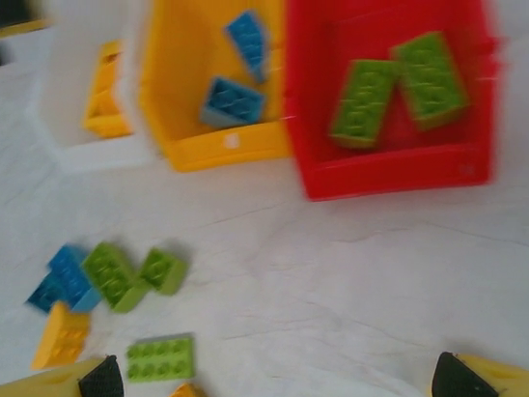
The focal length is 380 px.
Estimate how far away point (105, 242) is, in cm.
35.4
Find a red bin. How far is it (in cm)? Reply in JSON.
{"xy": [390, 175], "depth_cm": 24.4}
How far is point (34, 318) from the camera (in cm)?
39.7
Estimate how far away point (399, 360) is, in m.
0.252
